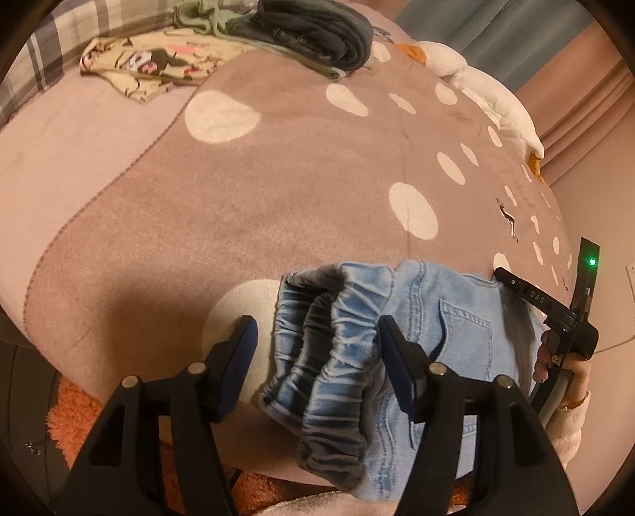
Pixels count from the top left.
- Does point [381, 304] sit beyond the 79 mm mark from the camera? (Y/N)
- Y
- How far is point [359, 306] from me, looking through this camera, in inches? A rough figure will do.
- Around 4 in
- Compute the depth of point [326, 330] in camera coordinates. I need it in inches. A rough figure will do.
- Around 4 in
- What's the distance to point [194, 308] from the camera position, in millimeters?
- Around 107 mm
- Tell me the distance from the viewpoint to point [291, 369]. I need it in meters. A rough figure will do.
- Around 0.11 m
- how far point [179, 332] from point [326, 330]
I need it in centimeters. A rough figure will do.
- Around 7 cm
